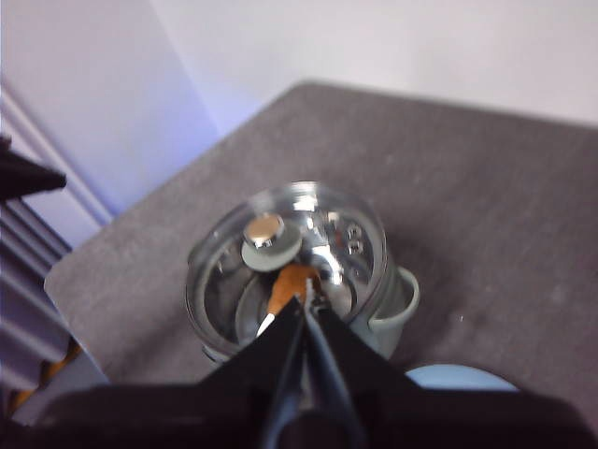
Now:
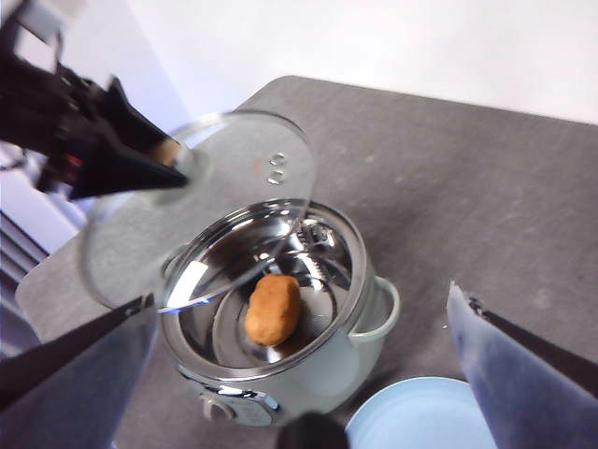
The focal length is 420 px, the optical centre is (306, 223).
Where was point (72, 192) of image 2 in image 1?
moved
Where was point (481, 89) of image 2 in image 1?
[500, 93]
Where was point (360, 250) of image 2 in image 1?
[381, 241]
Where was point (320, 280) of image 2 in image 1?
[340, 273]
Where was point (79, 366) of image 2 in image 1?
on the gripper
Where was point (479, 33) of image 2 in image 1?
[499, 38]
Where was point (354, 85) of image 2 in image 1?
[374, 90]
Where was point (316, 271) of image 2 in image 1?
[336, 265]
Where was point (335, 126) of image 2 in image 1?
[355, 128]
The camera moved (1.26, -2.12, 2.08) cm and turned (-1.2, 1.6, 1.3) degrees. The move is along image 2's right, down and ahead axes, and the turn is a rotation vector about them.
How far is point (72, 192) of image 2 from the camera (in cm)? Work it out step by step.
Same point in image 1: it moved, so can't triangulate
Estimated depth ≈ 33.3 cm
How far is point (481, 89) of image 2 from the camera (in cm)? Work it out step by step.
Same point in image 1: (500, 93)
Lens distortion: small
Without the rotation = (500, 93) rotated by (1.2, -1.6, -1.3) degrees = (484, 81)
Shift in y = 81 − 89 = -8 px, too small to triangulate
Estimated depth ≈ 74.8 cm
